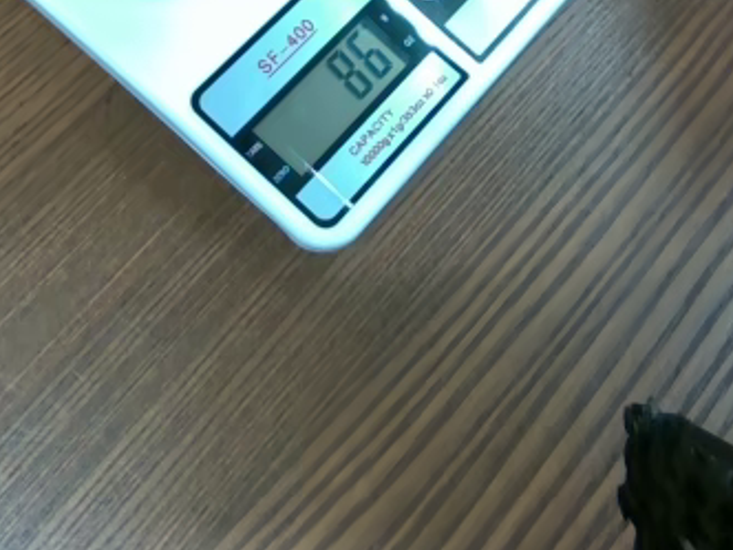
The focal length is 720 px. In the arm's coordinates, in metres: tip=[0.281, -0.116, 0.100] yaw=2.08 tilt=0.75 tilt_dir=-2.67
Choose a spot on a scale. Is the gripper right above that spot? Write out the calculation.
Scale: at (310, 3)
Going straight down, the gripper lands at: (288, 423)
Gap right in the picture: about 0.004 m
Gap up in the picture: about 0.122 m
Picture right, in the arm's axes = (cos(yaw), sin(yaw)) = (cos(2.08), sin(2.08)) = (-0.487, 0.873)
Picture up, in the arm's axes = (-sin(yaw), cos(yaw)) = (-0.873, -0.487)
Move = gap right * picture right + gap up * picture up = 0.004 * (-0.487, 0.873) + 0.122 * (-0.873, -0.487) = (-0.108, -0.056) m
New position = tip + move = (0.281, -0.116) + (-0.108, -0.056) = (0.173, -0.172) m
Length of the move = sqrt((-0.108)^2 + (-0.056)^2) = 0.122 m
Lined up (within 0.02 m)? 0.122 >= 0.02, so no
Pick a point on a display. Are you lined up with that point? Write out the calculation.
Display: at (354, 73)
Going straight down, the gripper lands at: (288, 423)
Gap right in the picture: about 0.018 m
Gap up in the picture: about 0.101 m
Picture right, in the arm's axes = (cos(yaw), sin(yaw)) = (cos(2.08), sin(2.08)) = (-0.487, 0.873)
Picture up, in the arm's axes = (-sin(yaw), cos(yaw)) = (-0.873, -0.487)
Move = gap right * picture right + gap up * picture up = 0.018 * (-0.487, 0.873) + 0.101 * (-0.873, -0.487) = (-0.097, -0.033) m
New position = tip + move = (0.281, -0.116) + (-0.097, -0.033) = (0.184, -0.149) m
Length of the move = sqrt((-0.097)^2 + (-0.033)^2) = 0.102 m
Lined up (within 0.02 m)? 0.102 >= 0.02, so no
